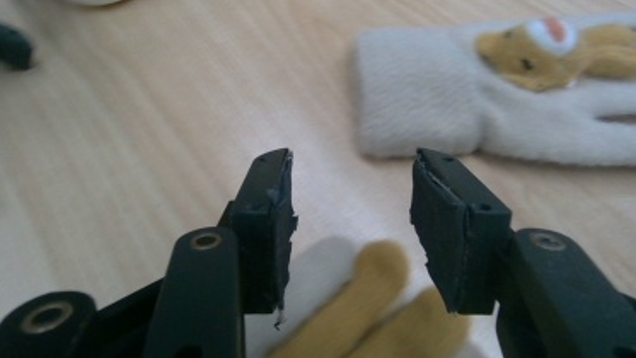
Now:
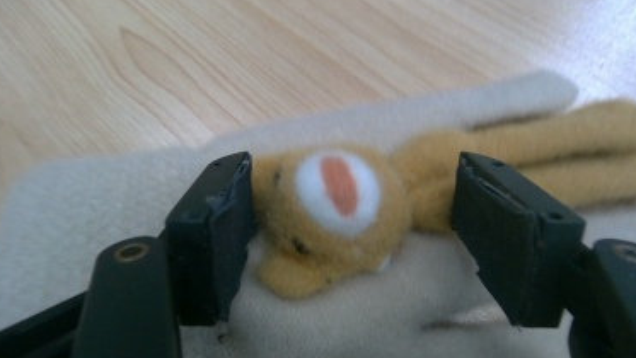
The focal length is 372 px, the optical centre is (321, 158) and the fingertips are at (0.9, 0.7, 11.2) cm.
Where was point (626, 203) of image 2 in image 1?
out of view
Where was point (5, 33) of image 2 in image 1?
out of view
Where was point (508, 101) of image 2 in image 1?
out of view
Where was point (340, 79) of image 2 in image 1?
[522, 6]
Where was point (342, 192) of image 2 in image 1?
[556, 31]
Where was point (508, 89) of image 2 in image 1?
out of view
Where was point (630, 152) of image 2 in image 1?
out of view
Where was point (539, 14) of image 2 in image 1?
out of view
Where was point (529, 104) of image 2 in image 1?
out of view
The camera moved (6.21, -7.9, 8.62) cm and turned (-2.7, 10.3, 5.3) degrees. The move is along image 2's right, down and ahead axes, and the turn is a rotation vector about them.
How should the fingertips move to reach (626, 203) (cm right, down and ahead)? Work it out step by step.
In image 1: out of view, so can't triangulate
Depth by eye ≈ 11.8 cm
Right of the camera = (x - centre x) · depth / focal length = (626 - 321) · 11.8 / 372 = 9.7 cm
Down from the camera = (y - centre y) · depth / focal length = (203 - 158) · 11.8 / 372 = 1.4 cm
From the fingertips = (right, down, depth) - fingertips = (9.7, 1.4, 11.8) - (0.9, 0.7, 11.2) = (8.8, 0.7, 0.6) cm
Is that point where the fingertips would close? no
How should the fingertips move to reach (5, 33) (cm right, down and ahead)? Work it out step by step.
In image 1: out of view, so can't triangulate
Depth by eye ≈ 14.7 cm
Right of the camera = (x - centre x) · depth / focal length = (5 - 321) · 14.7 / 372 = -12.5 cm
Down from the camera = (y - centre y) · depth / focal length = (33 - 158) · 14.7 / 372 = -4.9 cm
From the fingertips = (right, down, depth) - fingertips = (-12.5, -4.9, 14.7) - (0.9, 0.7, 11.2) = (-13.4, -5.6, 3.5) cm
Is that point where the fingertips would close? no
